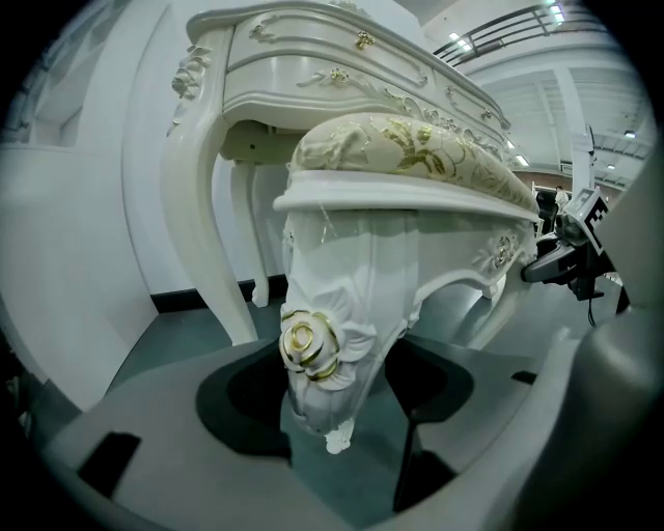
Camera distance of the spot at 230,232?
550 millimeters.
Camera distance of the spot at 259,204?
610 millimeters.
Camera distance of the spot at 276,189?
597 millimeters.
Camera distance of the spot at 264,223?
642 millimeters.
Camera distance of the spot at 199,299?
625 millimeters.
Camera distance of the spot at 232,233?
549 millimeters.
